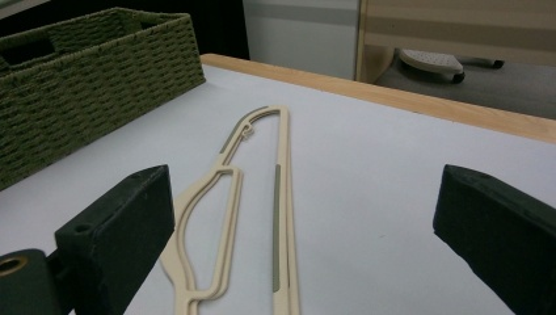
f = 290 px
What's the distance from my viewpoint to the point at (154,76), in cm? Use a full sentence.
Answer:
The estimated depth of the point at (154,76) from the camera is 46.6cm.
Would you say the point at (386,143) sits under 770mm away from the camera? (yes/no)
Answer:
yes
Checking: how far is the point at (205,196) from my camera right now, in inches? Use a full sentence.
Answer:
From the viewpoint of this photo, the point at (205,196) is 12.3in away.
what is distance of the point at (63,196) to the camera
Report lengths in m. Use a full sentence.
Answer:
From the viewpoint of this photo, the point at (63,196) is 0.337m away.
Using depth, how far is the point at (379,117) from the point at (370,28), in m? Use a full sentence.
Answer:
The Euclidean distance from the point at (379,117) to the point at (370,28) measures 1.193m.
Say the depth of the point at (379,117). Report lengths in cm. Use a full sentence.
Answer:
The point at (379,117) has a depth from the camera of 39.6cm.
